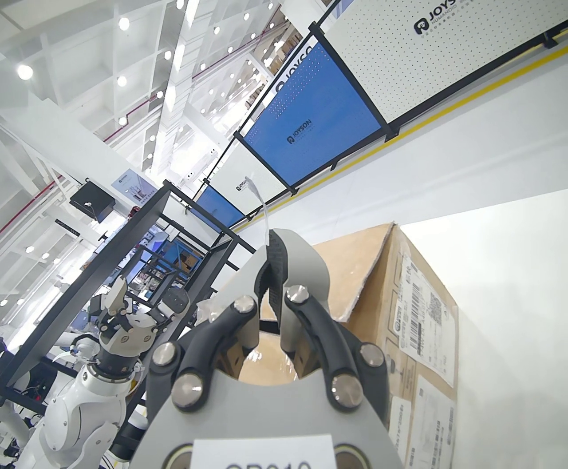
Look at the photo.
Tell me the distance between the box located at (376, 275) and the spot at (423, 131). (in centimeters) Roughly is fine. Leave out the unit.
211

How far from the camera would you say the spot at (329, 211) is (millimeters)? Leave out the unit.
2112

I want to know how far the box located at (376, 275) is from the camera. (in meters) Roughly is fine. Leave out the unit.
0.17

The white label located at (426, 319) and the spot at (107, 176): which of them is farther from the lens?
spot at (107, 176)

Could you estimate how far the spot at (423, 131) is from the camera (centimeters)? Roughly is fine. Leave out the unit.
169

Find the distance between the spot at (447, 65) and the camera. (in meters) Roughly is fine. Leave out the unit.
1.48

